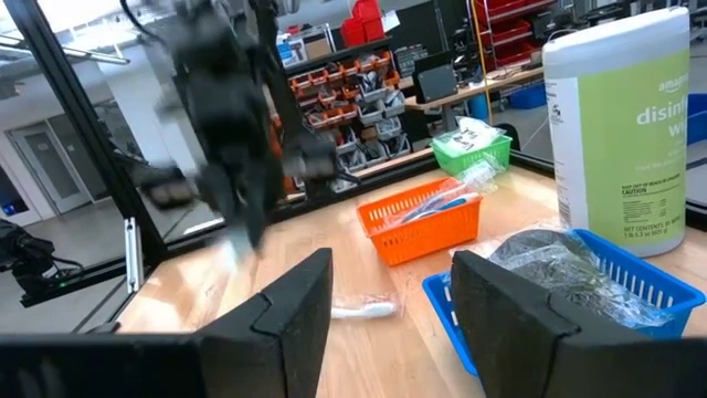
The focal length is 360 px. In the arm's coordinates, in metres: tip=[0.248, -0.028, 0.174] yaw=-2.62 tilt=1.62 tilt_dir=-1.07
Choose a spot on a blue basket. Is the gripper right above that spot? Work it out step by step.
Blue basket: pixel (654, 285)
Spot straight below the gripper: below the image
Offset right in the image ≈ 0.164 m
Offset up in the image ≈ 0.116 m
Image right, in the arm's axes = (cos(yaw), sin(yaw)) = (cos(-2.62), sin(-2.62)) = (-0.867, -0.498)
Image up, in the arm's axes = (-sin(yaw), cos(yaw)) = (0.498, -0.867)
Move = offset right × image right + offset up × image up = 0.164 × (-0.867, -0.498) + 0.116 × (0.498, -0.867) = (-0.084, -0.182) m
New position = tip + move = (0.248, -0.028) + (-0.084, -0.182) = (0.164, -0.210) m
Distance to move = √((-0.084)² + (-0.182)²) = 0.200 m
Lined up (within 0.02 m)? 0.200 ≥ 0.02, so no
